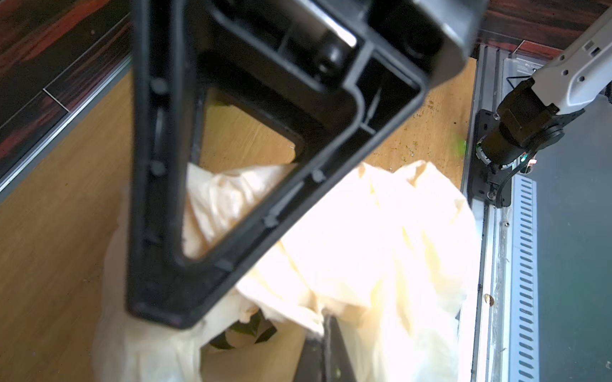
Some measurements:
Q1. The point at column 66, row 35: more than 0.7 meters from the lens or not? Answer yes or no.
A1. no

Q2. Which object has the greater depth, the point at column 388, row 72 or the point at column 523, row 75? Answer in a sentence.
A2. Looking at the point at column 388, row 72 and the point at column 523, row 75, the one further back is the point at column 523, row 75.

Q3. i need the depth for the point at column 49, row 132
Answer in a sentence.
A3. In camera coordinates, the point at column 49, row 132 has a depth of 0.451 meters.

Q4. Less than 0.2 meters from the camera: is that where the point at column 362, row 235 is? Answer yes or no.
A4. yes

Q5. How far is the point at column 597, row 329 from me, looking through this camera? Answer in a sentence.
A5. From where the picture was taken, the point at column 597, row 329 is about 0.325 meters away.

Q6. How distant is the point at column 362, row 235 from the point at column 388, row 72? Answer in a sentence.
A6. Taking depth into account, the point at column 388, row 72 and the point at column 362, row 235 are 0.054 meters apart.

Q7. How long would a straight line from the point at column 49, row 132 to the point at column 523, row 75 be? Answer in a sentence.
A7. The distance separating the point at column 49, row 132 and the point at column 523, row 75 is roughly 0.976 meters.

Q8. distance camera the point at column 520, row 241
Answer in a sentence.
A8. From the lens, the point at column 520, row 241 is about 0.376 meters away.

